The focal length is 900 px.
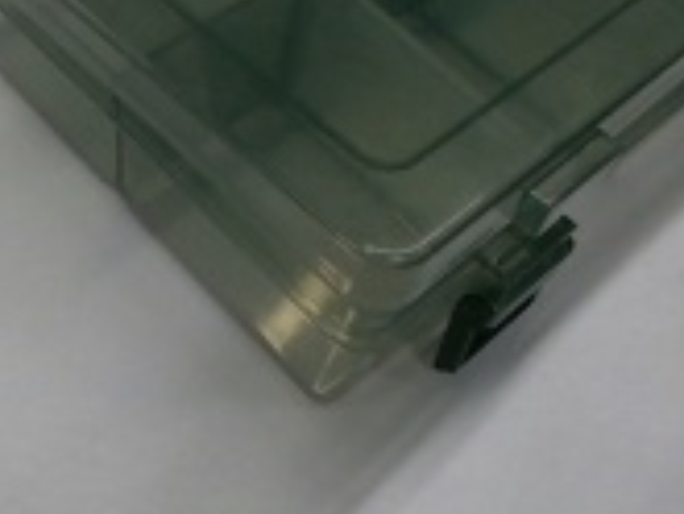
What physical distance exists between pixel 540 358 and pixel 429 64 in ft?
0.215

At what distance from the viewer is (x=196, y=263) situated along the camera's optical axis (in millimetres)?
182

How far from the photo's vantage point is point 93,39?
158mm

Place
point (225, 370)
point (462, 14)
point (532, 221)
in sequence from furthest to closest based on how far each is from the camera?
point (462, 14) → point (225, 370) → point (532, 221)

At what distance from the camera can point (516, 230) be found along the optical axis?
16.0cm

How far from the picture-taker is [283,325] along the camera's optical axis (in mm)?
168

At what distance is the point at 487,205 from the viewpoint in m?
0.143

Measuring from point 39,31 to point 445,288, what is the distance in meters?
0.089

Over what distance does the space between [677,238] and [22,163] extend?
0.149 metres

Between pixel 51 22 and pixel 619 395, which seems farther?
pixel 619 395

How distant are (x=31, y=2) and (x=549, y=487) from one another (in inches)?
5.36

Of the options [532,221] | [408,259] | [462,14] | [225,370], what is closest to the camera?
[408,259]

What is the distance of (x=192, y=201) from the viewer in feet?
0.535

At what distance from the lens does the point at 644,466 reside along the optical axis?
0.614ft

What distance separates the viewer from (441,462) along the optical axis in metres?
0.178

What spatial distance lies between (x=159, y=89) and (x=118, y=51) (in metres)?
0.012

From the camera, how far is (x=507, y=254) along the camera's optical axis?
0.163 metres

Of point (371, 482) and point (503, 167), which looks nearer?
point (503, 167)

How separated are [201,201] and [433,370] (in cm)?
6.3

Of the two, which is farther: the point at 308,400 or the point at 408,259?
the point at 308,400

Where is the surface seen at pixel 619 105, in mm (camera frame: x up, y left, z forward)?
(24, -45, 161)

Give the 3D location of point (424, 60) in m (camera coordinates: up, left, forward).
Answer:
(0.036, -0.014, 0.175)

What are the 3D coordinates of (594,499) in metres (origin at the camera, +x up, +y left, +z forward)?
(-0.048, -0.049, 0.181)
